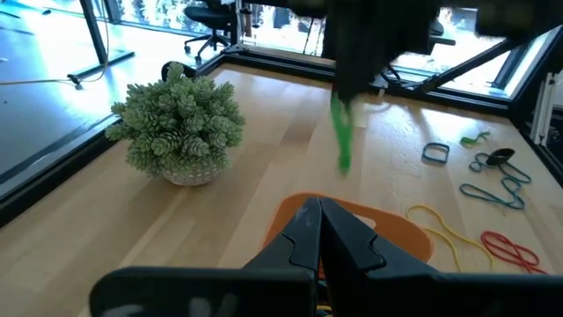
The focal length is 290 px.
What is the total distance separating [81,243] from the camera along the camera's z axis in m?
0.304

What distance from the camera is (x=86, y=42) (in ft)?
10.732

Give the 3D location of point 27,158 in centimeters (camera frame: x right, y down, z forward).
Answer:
(-157.2, -1.7, 172.8)

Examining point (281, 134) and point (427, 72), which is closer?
point (281, 134)

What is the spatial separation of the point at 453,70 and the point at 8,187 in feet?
2.629

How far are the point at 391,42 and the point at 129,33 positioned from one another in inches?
174.91

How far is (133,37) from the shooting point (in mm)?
3638

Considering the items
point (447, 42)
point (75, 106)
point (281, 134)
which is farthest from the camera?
point (75, 106)

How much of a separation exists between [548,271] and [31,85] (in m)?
3.346

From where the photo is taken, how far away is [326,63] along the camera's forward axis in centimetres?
78.0

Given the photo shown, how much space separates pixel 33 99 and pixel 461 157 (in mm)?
2941

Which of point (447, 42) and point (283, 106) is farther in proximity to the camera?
point (447, 42)

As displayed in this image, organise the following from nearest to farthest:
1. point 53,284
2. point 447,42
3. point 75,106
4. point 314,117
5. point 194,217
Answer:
1. point 53,284
2. point 194,217
3. point 314,117
4. point 447,42
5. point 75,106

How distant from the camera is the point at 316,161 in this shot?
45.9 cm

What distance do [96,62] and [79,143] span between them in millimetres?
3119

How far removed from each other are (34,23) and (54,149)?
308.3 centimetres

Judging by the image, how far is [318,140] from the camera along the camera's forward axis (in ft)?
1.664

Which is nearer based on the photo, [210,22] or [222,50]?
[222,50]

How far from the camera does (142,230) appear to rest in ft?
1.066

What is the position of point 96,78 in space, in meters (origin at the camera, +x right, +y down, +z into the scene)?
(-1.756, -0.775, 2.639)

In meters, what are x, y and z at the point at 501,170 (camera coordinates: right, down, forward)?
(0.375, 0.015, 0.485)

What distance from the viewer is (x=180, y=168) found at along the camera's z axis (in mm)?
323

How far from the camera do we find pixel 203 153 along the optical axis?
30.8 cm
